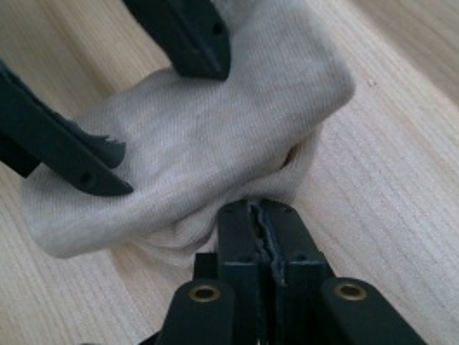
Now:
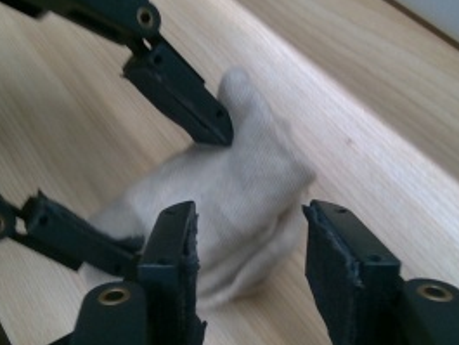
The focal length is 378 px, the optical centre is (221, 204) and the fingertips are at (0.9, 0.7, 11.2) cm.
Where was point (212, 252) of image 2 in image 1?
[205, 186]
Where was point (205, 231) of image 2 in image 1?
[197, 160]
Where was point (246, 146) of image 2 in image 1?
[261, 45]
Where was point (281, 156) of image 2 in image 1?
[314, 57]
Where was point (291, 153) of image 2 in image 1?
[330, 52]
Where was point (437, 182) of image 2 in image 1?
out of view
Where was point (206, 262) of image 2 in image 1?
[195, 201]
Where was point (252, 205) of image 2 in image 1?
[267, 125]
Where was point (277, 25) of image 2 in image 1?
out of view
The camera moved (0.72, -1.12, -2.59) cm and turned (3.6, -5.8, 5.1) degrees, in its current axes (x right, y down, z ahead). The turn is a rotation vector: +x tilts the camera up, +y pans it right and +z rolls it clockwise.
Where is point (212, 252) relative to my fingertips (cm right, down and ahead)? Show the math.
In image 1: (205, 186)
Lens distortion: small
Corrected for the turn = (205, 186) rotated by (-3.6, 5.8, -5.1) degrees = (243, 210)
Shift in y = 210 - 252 = -42 px
Pixels from centre = 210 - 204 = 6 px
Depth = (focal length · move down - pixels from centre · move ahead) / shift = (378 · (-1.12) - 6 · (-2.59)) / (-42) = (-423.36 - (-15.54)) / (-42) = -407.82 / (-42) = 9.7 cm
Right of the camera = (x - centre x) · depth / focal length = (212 - 221) · 9.7 / 378 = -0.2 cm
Down from the camera = (y - centre y) · depth / focal length = (252 - 204) · 9.7 / 378 = 1.2 cm
From the fingertips = (right, down, depth) - fingertips = (-0.2, 1.2, 9.7) - (0.9, 0.7, 11.2) = (-1.1, 0.5, -1.5) cm
If I closed now, would that point be between the fingertips? yes
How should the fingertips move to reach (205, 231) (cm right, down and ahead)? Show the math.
In image 1: (197, 160)
Lens distortion: small
Corrected for the turn = (197, 160) rotated by (-3.6, 5.8, -5.1) degrees = (233, 185)
Shift in y = 185 - 231 = -46 px
Pixels from centre = 185 - 204 = -19 px
Depth = (focal length · move down - pixels from centre · move ahead) / shift = (378 · (-1.12) - (-19) · (-2.59)) / (-46) = (-423.36 - 49.21) / (-46) = -472.57 / (-46) = 10.3 cm
Right of the camera = (x - centre x) · depth / focal length = (205 - 221) · 10.3 / 378 = -0.4 cm
Down from the camera = (y - centre y) · depth / focal length = (231 - 204) · 10.3 / 378 = 0.7 cm
From the fingertips = (right, down, depth) - fingertips = (-0.4, 0.7, 10.3) - (0.9, 0.7, 11.2) = (-1.3, 0.0, -0.9) cm
If I closed now, would that point be between the fingertips? yes
